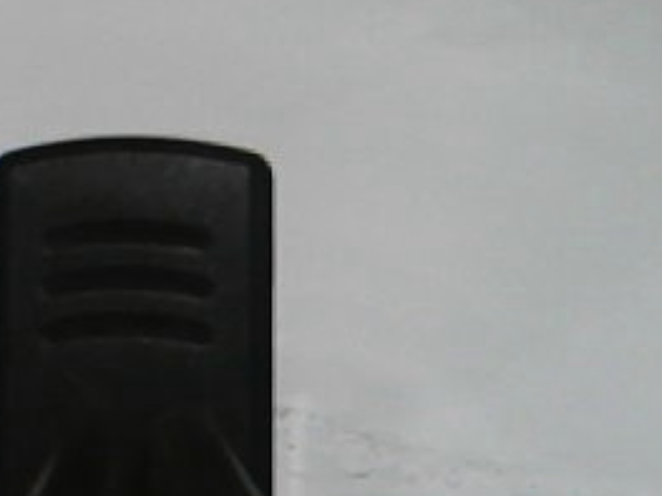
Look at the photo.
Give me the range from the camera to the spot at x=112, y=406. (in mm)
137 millimetres
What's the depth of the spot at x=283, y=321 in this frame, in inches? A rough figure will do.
9 inches
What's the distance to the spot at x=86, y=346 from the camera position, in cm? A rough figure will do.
14 centimetres
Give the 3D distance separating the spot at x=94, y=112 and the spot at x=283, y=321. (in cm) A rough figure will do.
6 centimetres
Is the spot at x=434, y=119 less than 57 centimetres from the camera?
yes
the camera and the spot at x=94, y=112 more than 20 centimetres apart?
yes
